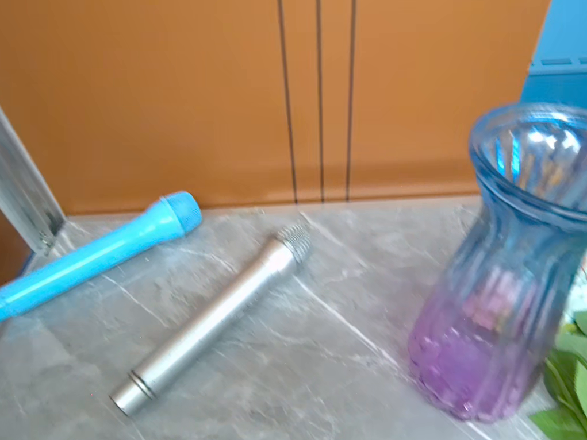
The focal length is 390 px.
> Could you estimate how far the silver microphone located at (210,321) is from the camera?
Depth: 364 mm.
> I want to know how far the blue microphone located at (90,259) is from the camera.
441 mm from the camera.
> Camera-to-surface at (292,243) range?
Estimated at 408 mm.
> I need to know which of the surface at (378,91) and the surface at (463,415) is farther from the camera.
I think the surface at (378,91).
> please estimate depth for the surface at (95,418)
337 mm.
> Please estimate how far the silver microphone located at (210,321) lies from the surface at (306,62).
Roughly 277 mm in a straight line.
> Does the camera see the surface at (168,180) at a greater distance than the surface at (306,62)? Write 1 for yes and 0 for no.
1
